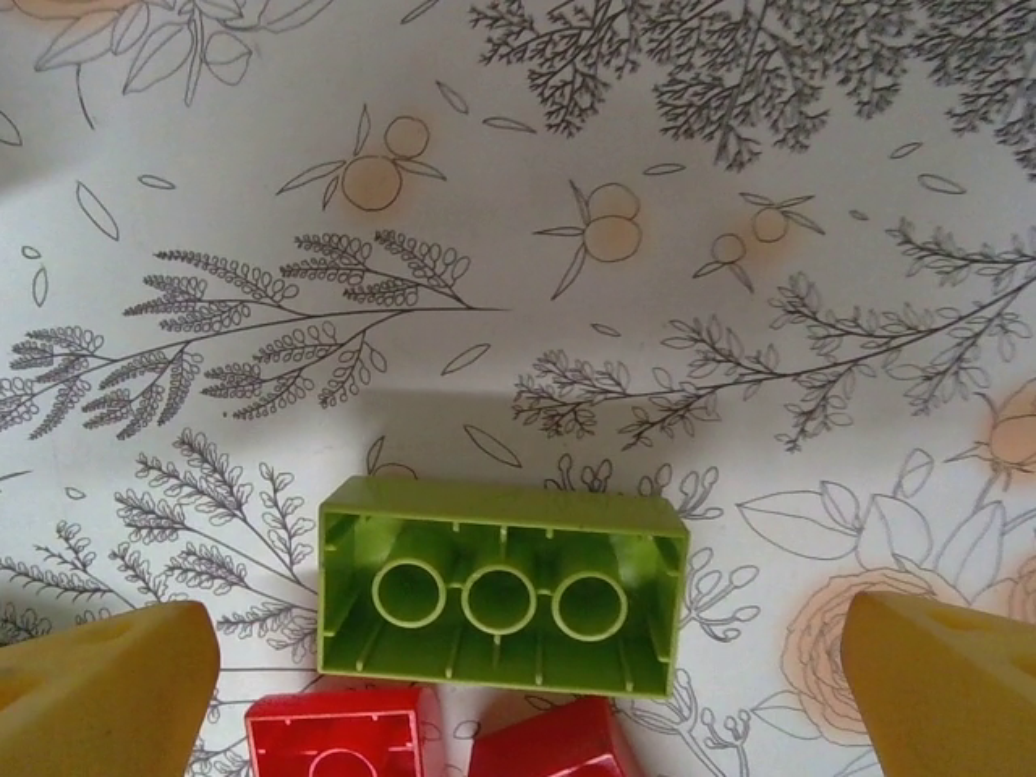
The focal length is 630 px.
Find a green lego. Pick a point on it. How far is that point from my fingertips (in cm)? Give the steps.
Where the fingertips would meet: at (530, 628), depth ≈ 9.3 cm
Green lego: at (509, 586), depth ≈ 12.0 cm
Forward = object depth - fingertip depth = 12.0 - 9.3 = 2.7 cm
Right of the fingertips ≈ -0.4 cm
Down from the fingertips ≈ 0.2 cm
Distance = √(forward² + right² + down²) = √(2.7² + (-0.4)² + 0.2²) = 2.7 cm
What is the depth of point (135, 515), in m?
0.133
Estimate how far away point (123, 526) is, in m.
0.134
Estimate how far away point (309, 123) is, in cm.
12.1
